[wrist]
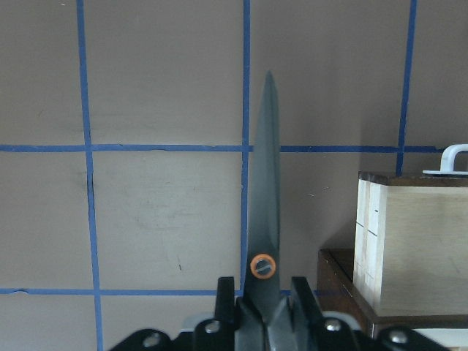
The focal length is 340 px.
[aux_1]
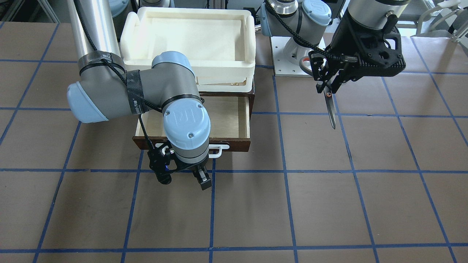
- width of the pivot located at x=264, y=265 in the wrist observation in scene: 11 mm
